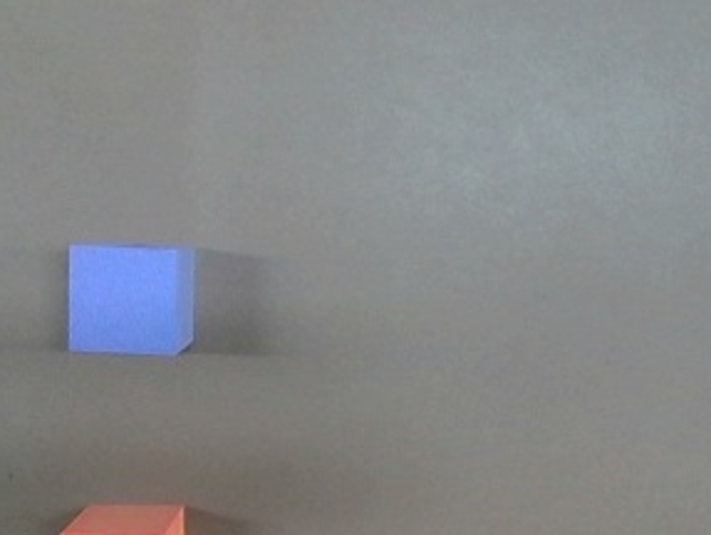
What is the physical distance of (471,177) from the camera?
59.1 centimetres

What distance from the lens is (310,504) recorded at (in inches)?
23.89

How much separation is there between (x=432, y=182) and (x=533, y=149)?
65 millimetres

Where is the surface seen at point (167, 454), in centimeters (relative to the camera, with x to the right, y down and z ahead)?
(-11.9, 11.9, 60.7)

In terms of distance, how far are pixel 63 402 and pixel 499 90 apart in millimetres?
333

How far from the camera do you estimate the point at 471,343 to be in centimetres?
59.8

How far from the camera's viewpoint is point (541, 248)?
59.3 centimetres

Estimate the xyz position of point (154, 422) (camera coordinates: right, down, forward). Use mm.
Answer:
(-126, 98, 606)

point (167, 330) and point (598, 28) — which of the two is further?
point (598, 28)

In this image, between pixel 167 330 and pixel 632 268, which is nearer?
pixel 167 330

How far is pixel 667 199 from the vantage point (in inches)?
23.18

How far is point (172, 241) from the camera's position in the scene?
598mm

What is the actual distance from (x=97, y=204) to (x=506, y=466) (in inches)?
11.92

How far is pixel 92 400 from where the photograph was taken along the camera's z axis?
1.987 ft

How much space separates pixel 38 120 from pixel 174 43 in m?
0.095

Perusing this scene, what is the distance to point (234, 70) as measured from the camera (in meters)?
0.590

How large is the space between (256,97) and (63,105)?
11.7 cm

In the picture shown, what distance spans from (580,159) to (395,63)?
0.416ft

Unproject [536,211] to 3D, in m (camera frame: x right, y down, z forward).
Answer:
(0.112, -0.034, 0.591)

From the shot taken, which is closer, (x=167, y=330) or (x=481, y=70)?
(x=167, y=330)

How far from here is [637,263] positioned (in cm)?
59.2
